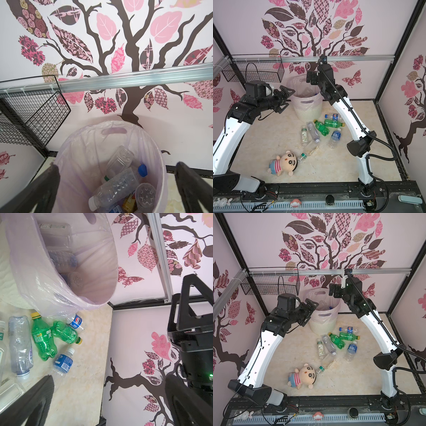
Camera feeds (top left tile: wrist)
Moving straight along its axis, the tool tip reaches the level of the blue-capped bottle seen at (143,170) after 19 cm.
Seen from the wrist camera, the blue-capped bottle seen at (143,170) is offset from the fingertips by 9 cm to the right.
